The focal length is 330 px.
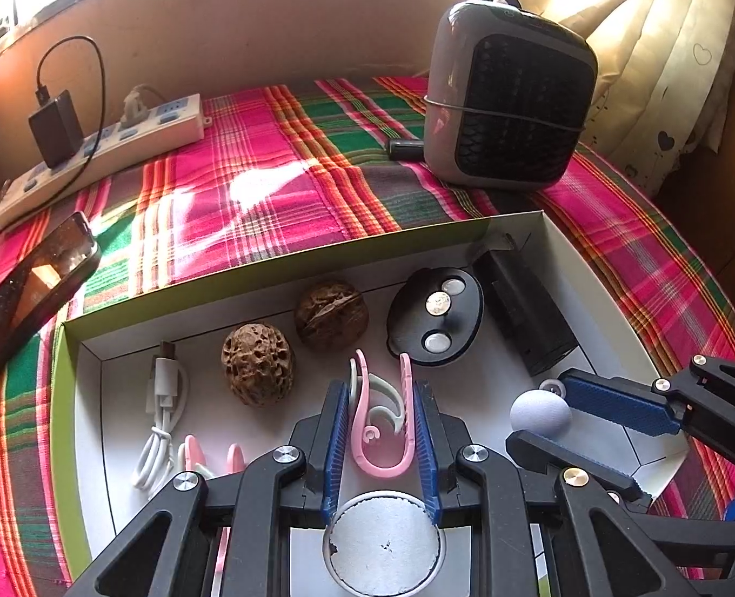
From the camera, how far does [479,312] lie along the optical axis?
0.126m

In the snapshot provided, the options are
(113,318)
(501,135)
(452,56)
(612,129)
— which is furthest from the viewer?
(612,129)

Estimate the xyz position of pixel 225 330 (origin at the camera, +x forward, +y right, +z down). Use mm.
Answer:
(138, -63, 14)

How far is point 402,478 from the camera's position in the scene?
4.32 inches

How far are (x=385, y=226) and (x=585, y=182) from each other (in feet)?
0.743

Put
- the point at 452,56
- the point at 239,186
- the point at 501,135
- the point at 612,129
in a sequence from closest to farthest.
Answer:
the point at 452,56
the point at 501,135
the point at 239,186
the point at 612,129

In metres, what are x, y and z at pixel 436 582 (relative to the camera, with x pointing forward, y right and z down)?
(0.086, 0.024, 0.102)

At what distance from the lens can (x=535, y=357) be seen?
126 millimetres

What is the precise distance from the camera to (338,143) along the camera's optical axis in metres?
0.246

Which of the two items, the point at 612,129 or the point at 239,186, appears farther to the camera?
the point at 612,129

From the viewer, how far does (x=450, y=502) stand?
0.212ft

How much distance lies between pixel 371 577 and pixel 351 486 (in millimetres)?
43

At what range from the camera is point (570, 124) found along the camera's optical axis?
0.559ft

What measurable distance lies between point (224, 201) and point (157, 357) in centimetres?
11.3

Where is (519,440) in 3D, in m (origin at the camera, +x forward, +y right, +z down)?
(0.102, 0.053, 0.050)

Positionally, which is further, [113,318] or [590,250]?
[590,250]

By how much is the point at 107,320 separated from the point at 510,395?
0.174m

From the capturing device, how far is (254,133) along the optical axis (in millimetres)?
254

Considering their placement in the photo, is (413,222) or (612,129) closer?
(413,222)

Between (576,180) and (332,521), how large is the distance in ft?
1.087

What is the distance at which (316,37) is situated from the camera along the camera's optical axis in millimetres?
321

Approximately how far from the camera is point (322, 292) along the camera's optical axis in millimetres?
126

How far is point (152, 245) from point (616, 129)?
732 mm
